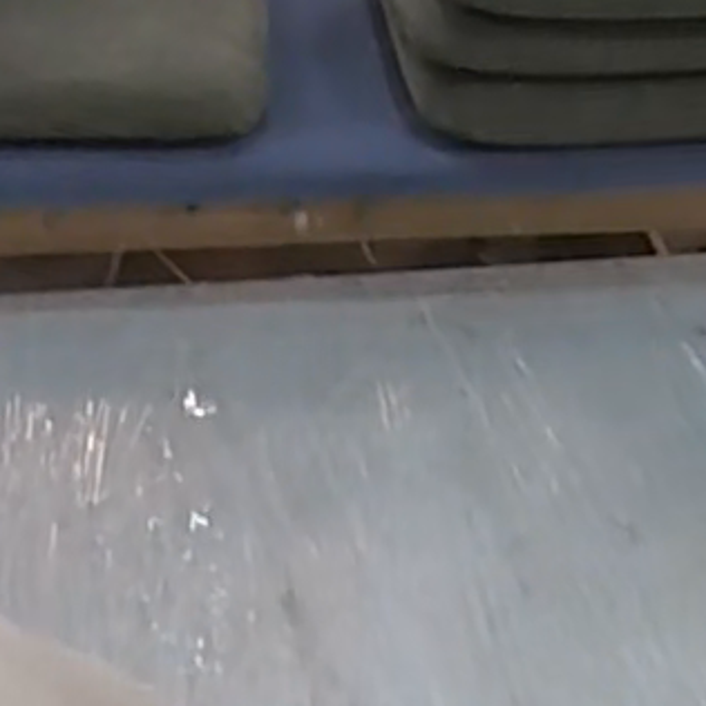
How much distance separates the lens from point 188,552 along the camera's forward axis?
1.045 metres

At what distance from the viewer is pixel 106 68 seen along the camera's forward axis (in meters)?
1.241

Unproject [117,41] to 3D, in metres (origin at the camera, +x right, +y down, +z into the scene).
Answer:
(-0.234, -0.308, 1.263)

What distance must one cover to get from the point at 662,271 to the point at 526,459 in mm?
320

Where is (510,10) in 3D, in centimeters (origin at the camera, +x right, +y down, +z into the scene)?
(14.6, -31.8, 119.2)

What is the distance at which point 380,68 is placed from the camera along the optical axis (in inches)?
53.80

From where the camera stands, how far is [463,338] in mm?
1263

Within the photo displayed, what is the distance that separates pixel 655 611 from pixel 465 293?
1.369 ft

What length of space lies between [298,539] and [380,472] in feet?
0.345

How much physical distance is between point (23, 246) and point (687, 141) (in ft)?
2.270

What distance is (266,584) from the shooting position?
1.028m

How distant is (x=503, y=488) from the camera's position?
112.5 cm

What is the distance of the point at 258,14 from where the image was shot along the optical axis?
133.4 centimetres

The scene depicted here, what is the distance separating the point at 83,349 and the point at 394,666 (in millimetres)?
455

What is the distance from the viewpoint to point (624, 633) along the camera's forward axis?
1006mm

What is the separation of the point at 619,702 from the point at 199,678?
319 millimetres

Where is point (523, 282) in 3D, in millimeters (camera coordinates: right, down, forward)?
(178, -73, 1330)

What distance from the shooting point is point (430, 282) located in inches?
52.13
